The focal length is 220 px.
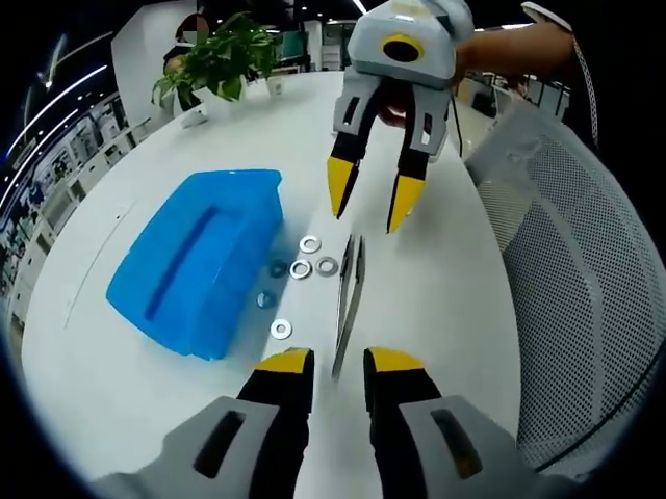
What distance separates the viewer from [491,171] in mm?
266

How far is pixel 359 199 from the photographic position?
0.238 meters

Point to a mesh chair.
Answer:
(563, 240)

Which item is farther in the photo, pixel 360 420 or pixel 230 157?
pixel 230 157

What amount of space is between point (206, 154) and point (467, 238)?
1.511 feet

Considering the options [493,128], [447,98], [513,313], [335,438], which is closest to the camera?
[335,438]

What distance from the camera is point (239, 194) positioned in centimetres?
20.9

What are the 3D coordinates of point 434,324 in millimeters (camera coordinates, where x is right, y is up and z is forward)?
(73, -56, 147)

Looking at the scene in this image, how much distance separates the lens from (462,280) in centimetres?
17.0

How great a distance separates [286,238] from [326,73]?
154.6cm

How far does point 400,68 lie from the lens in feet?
0.356

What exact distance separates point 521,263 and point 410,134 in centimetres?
20.6

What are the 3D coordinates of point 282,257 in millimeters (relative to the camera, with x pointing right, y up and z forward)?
(-48, -6, 191)

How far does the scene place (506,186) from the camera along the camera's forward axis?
0.247m

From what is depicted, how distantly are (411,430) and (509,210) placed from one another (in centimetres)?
31.6

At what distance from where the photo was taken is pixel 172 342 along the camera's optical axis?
3.53 inches

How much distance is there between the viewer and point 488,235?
201 mm

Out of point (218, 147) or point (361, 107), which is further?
point (218, 147)
